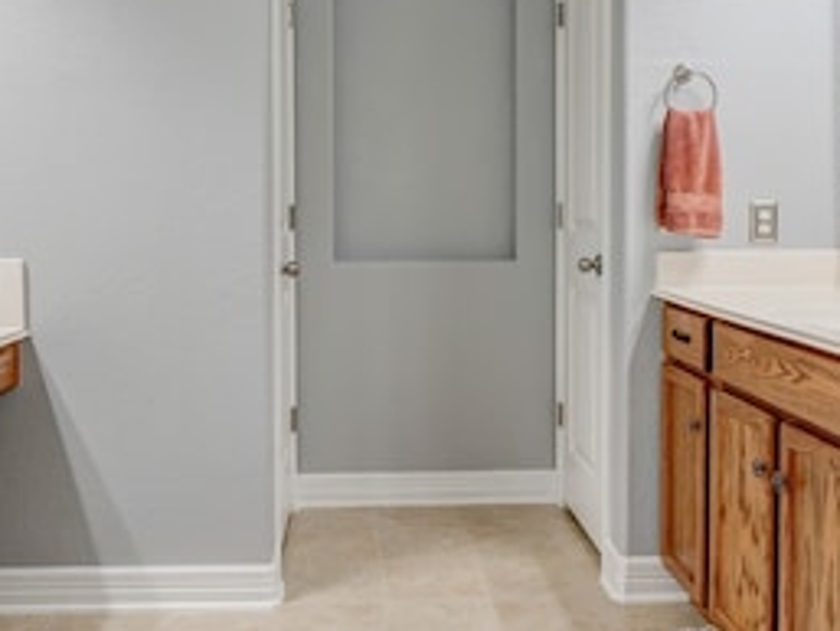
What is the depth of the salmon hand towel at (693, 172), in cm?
252.0
